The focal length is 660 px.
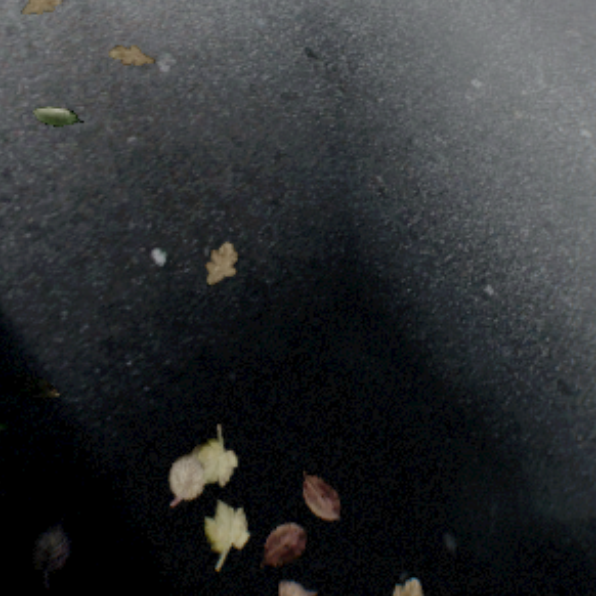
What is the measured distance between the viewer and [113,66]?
2699mm

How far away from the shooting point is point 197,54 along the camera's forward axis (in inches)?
113

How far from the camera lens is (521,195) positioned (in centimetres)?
326

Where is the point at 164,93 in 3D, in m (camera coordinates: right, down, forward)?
(-0.59, -0.90, 2.74)

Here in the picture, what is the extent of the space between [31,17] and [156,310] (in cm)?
144

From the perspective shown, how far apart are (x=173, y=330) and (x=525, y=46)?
2.69 meters

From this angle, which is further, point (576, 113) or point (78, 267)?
point (576, 113)

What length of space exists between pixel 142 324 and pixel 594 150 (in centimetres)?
261

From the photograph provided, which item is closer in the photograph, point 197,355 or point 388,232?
point 197,355

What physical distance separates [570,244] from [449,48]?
1.21 meters

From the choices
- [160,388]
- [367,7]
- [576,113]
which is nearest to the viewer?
[160,388]

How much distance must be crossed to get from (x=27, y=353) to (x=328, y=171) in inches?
57.9

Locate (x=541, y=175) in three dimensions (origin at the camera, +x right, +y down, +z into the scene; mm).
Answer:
(1219, -640, 3358)

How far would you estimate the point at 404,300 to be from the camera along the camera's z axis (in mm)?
2811

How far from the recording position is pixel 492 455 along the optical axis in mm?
2705

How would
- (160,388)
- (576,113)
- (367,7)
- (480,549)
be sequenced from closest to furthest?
(160,388) < (480,549) < (367,7) < (576,113)

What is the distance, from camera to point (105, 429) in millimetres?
2224

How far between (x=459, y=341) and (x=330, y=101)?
1.23 metres

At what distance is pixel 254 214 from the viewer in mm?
2699

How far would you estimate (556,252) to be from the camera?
126 inches

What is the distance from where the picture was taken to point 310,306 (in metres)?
2.64

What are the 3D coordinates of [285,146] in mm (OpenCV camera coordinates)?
(-62, -687, 2871)
